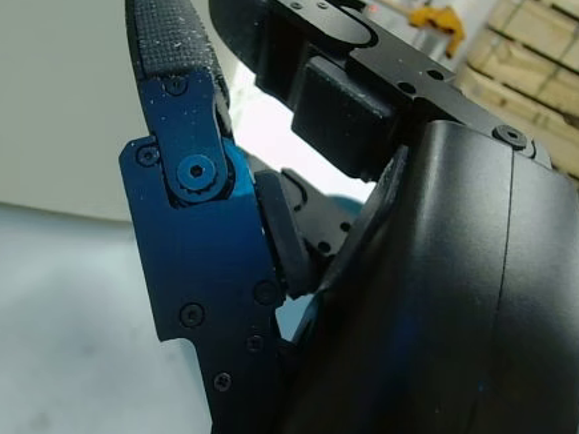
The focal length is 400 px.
The estimated depth of the spot at pixel (298, 152) from the camera is 34.9 cm.
Of the spot at pixel (222, 232) and the spot at pixel (24, 60), the more distant from the viewpoint is the spot at pixel (24, 60).
From where the picture was taken, the spot at pixel (81, 12) is about 14.9 cm away.
Of the spot at pixel (59, 388) and the spot at pixel (531, 11), the more remote from the camera is the spot at pixel (531, 11).
Relative to the camera, the spot at pixel (493, 61) sits at a depth of 275.3 cm.
